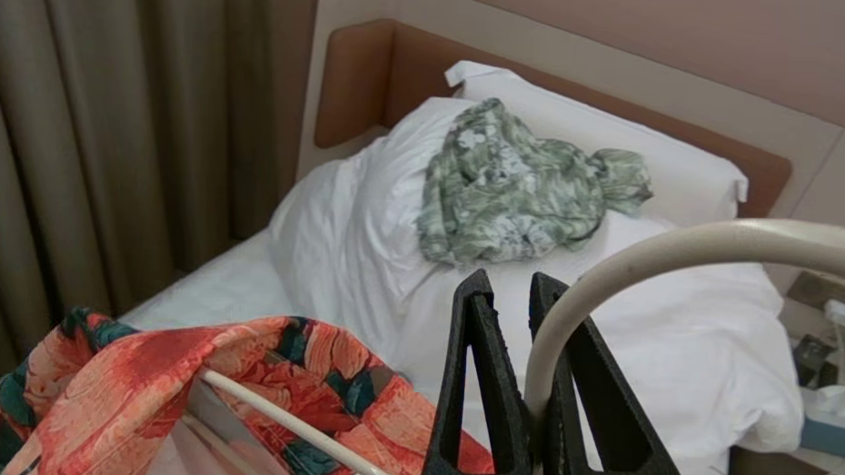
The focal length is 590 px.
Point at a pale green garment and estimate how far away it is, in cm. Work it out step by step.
Pixel: (517, 189)
Opposite edges: (426, 165), (594, 231)
Size in the image = sqrt((594 - 426)**2 + (231 - 165)**2) = 180 px
True size ~ 31.3 cm
Depth = focal length * true size / size in the image = 590 * 31.3 / 180 = 102.6 cm
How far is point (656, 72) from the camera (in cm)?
145.3
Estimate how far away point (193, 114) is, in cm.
175.1
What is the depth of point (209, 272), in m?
1.272
